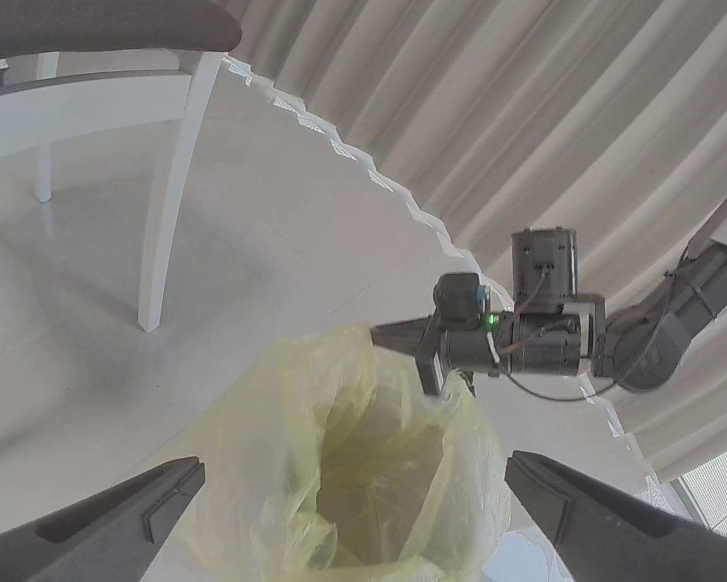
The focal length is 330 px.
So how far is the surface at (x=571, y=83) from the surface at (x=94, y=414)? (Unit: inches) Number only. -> 59.0
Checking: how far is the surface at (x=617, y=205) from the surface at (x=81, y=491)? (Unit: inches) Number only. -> 59.8
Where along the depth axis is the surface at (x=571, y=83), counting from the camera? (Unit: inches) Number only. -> 35.7
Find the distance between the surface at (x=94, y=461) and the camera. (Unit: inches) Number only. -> 12.1
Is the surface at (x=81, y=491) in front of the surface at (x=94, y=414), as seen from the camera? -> yes
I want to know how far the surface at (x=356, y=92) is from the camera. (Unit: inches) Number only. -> 51.0
